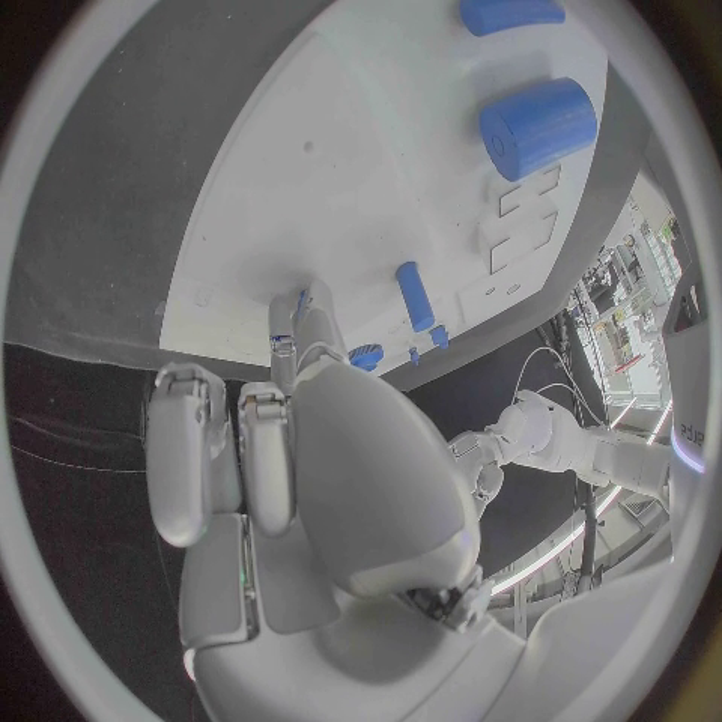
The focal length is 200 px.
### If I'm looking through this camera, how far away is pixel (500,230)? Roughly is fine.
Somewhere near 12 cm.

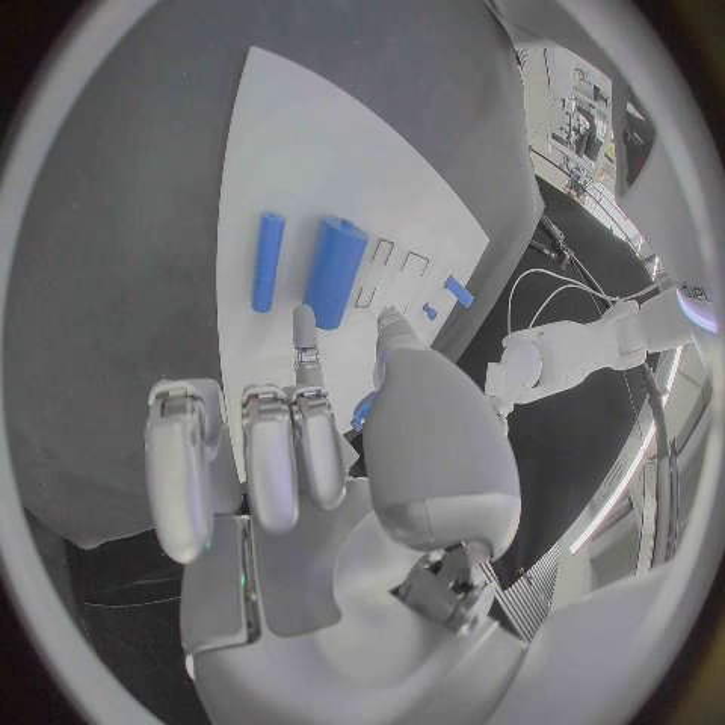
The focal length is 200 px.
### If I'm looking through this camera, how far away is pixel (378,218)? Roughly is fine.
Somewhere near 15 cm.

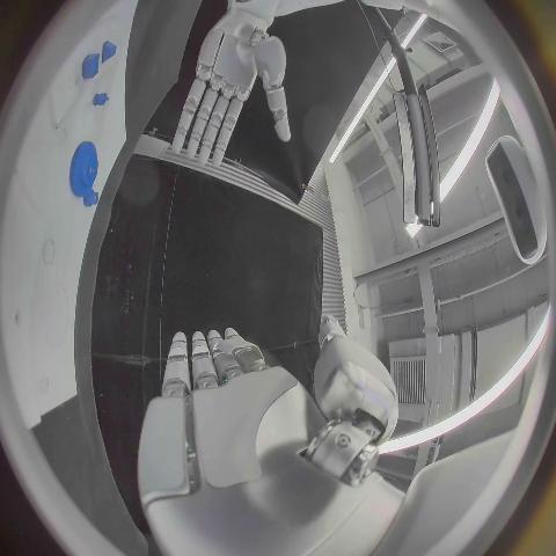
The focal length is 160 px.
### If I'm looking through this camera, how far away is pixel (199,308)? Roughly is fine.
Somewhere near 71 cm.

